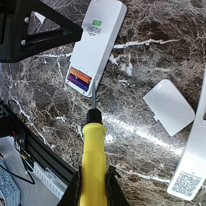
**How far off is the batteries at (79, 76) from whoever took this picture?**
8.0 in

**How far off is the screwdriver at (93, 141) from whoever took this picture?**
4.1 in

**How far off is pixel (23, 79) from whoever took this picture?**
13.1 in

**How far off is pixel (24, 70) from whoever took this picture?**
12.8 in

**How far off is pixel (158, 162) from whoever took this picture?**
6.4 in

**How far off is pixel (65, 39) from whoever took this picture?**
5.5 in

